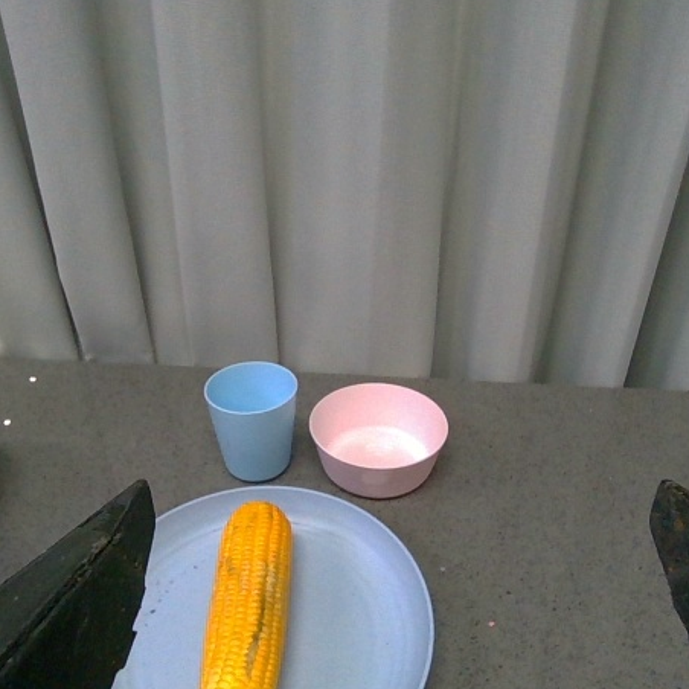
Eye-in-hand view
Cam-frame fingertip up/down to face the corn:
down
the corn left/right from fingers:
6.2 centimeters to the left
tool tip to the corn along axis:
16.6 centimeters
